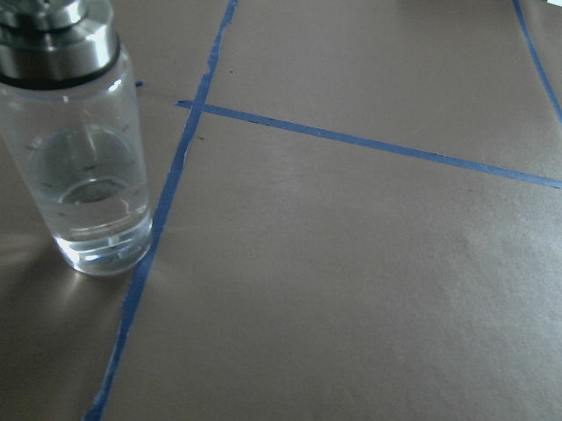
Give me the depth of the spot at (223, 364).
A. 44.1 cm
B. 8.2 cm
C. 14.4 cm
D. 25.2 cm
D
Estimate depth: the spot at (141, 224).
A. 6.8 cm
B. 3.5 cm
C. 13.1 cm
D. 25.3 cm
D
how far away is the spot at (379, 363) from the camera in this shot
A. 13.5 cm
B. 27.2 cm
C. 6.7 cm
B
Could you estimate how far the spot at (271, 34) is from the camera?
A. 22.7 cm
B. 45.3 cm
B
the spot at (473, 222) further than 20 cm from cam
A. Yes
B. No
A
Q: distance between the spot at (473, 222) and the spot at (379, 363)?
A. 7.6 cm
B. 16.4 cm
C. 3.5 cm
B
